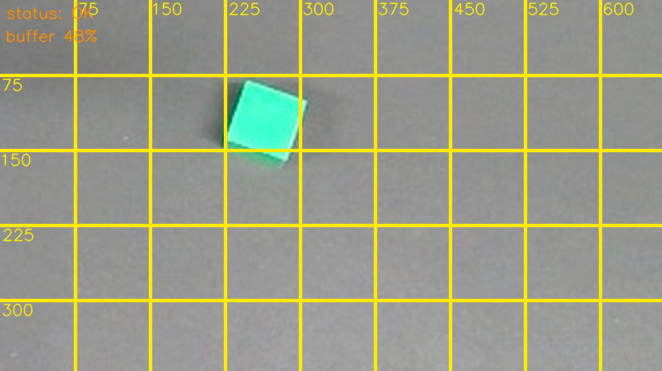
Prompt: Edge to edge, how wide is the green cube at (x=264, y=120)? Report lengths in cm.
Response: Roughly 3.9cm.

